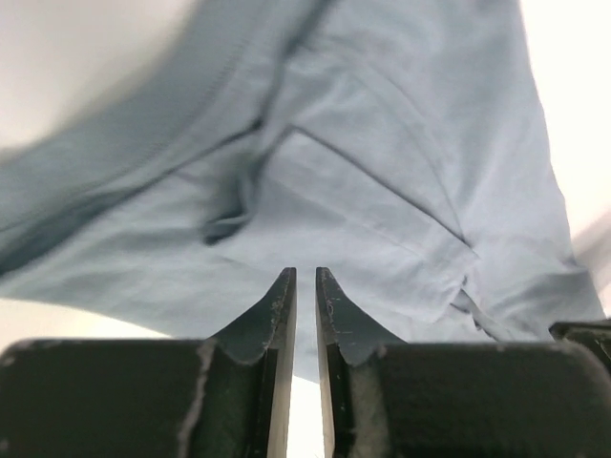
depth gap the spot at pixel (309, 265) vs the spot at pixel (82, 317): 0.040m.
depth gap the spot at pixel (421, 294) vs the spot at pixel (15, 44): 0.155m.
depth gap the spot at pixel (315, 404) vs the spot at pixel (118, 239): 0.153m.
